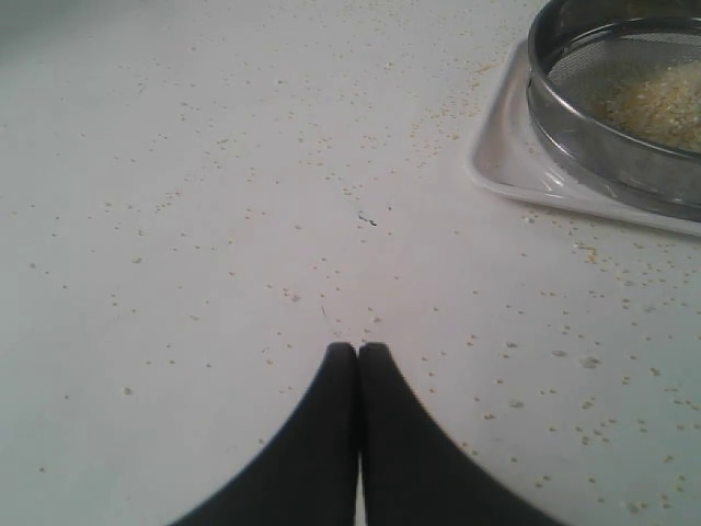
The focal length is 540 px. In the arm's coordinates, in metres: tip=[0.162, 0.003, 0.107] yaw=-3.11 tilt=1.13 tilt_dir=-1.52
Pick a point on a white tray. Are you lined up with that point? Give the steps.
White tray: pixel (515, 169)
Going straight down, the gripper lands: below the picture
Gap right in the picture ≈ 0.098 m
Gap up in the picture ≈ 0.207 m
Picture right, in the arm's axes = (cos(yaw), sin(yaw)) = (cos(-3.11), sin(-3.11)) = (-1.000, -0.032)
Picture up, in the arm's axes = (-sin(yaw), cos(yaw)) = (0.032, -1.000)
Move = gap right × picture right + gap up × picture up = 0.098 × (-1.000, -0.032) + 0.207 × (0.032, -1.000) = (-0.091, -0.210) m
New position = tip + move = (0.162, 0.003) + (-0.091, -0.210) = (0.071, -0.207) m
Distance to move = √((-0.091)² + (-0.210)²) = 0.229 m
Lined up (within 0.02 m)? 0.229 ≥ 0.02, so no
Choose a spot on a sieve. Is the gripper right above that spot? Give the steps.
Sieve: pixel (593, 48)
Going straight down, the gripper lands: below the picture
Gap right in the picture ≈ 0.172 m
Gap up in the picture ≈ 0.319 m
Picture right, in the arm's axes = (cos(yaw), sin(yaw)) = (cos(-3.11), sin(-3.11)) = (-1.000, -0.032)
Picture up, in the arm's axes = (-sin(yaw), cos(yaw)) = (0.032, -1.000)
Move = gap right × picture right + gap up × picture up = 0.172 × (-1.000, -0.032) + 0.319 × (0.032, -1.000) = (-0.162, -0.325) m
New position = tip + move = (0.162, 0.003) + (-0.162, -0.325) = (0.000, -0.322) m
Distance to move = √((-0.162)² + (-0.325)²) = 0.363 m
Lined up (within 0.02 m)? 0.363 ≥ 0.02, so no
